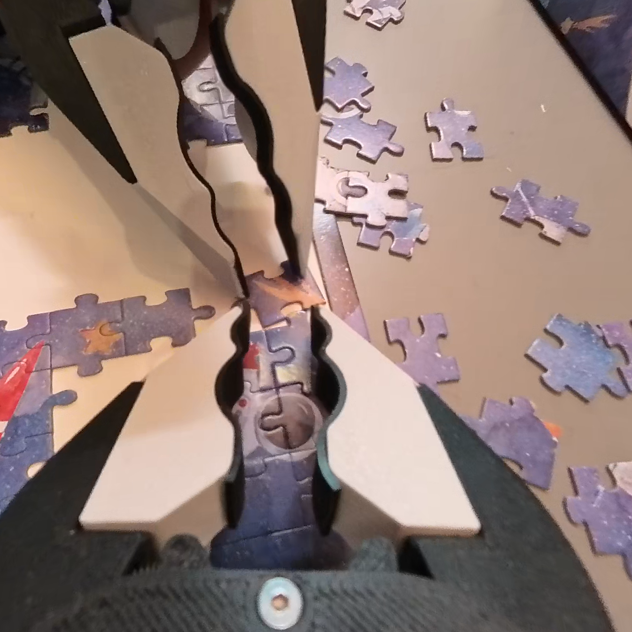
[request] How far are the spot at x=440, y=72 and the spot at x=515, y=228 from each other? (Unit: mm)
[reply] 109
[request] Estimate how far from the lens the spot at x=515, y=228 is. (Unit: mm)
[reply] 204
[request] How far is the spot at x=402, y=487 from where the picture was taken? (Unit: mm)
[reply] 69
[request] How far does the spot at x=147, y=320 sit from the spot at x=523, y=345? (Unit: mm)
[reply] 171
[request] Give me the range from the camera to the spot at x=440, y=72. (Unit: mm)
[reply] 240
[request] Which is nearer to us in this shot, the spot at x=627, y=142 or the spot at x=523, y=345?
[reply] spot at x=523, y=345
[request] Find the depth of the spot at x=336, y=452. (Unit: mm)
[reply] 75
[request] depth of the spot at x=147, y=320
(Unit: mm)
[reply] 166
